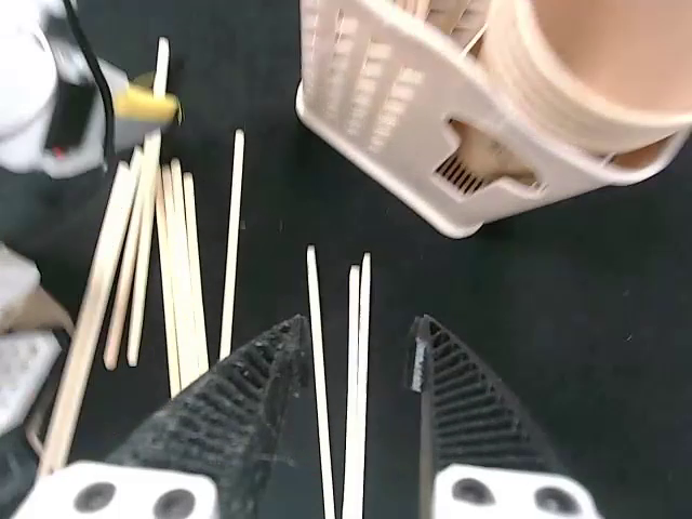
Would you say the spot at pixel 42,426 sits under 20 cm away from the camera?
no
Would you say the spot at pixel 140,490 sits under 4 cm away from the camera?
no
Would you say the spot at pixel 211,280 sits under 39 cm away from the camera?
yes
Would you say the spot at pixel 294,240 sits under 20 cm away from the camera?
no
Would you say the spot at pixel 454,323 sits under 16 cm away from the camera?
no
